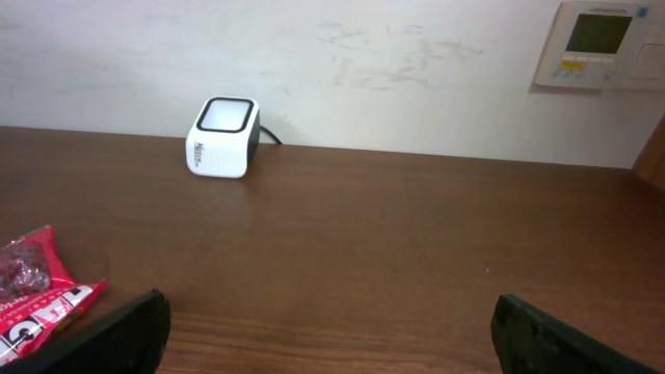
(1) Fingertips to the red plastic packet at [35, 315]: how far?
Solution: 269 millimeters
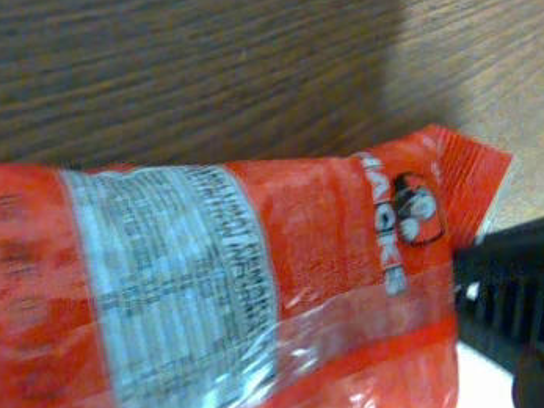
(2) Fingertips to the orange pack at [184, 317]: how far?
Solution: 23 millimeters
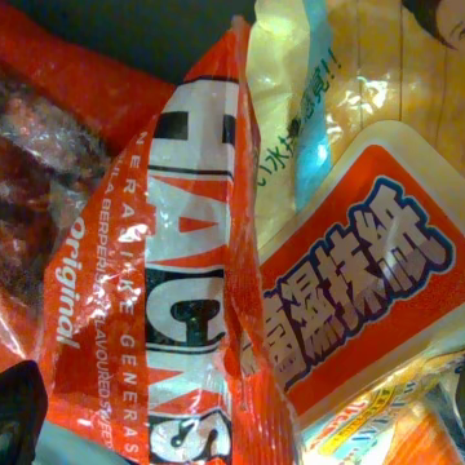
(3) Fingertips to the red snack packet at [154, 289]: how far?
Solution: 33 millimeters
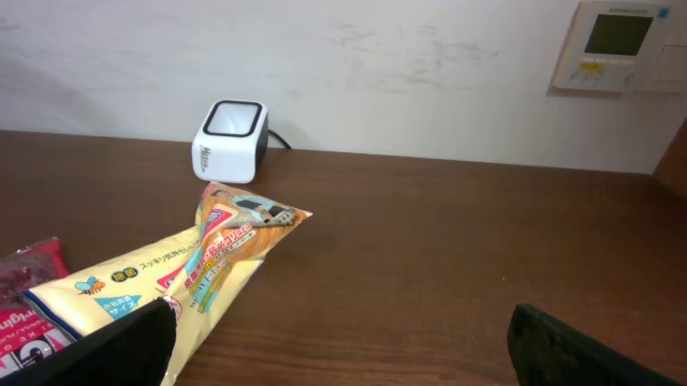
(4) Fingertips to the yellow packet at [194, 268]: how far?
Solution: 226 millimeters
